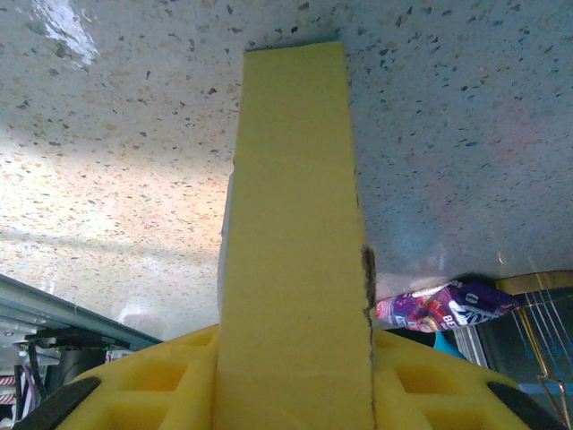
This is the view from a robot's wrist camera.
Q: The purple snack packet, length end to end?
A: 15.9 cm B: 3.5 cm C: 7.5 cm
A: A
